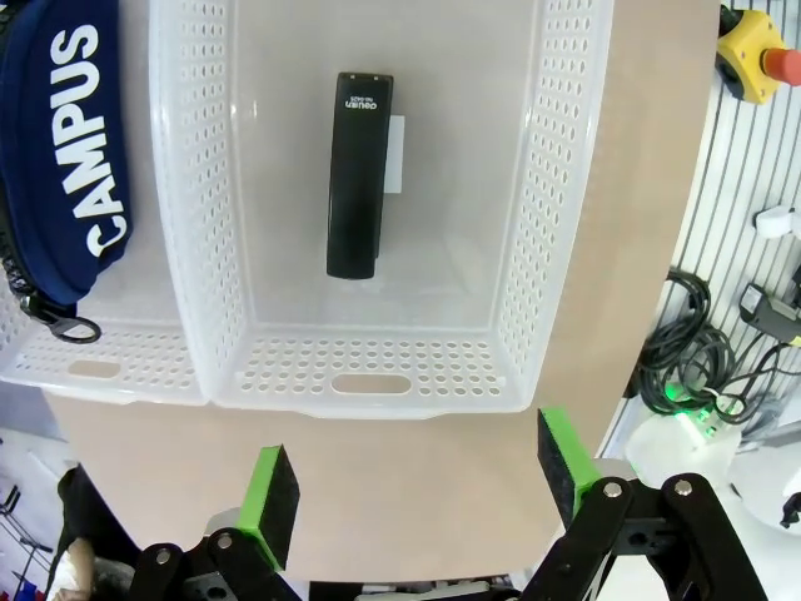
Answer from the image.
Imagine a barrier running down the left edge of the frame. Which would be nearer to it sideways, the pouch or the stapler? the pouch
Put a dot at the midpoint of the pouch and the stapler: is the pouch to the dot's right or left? left
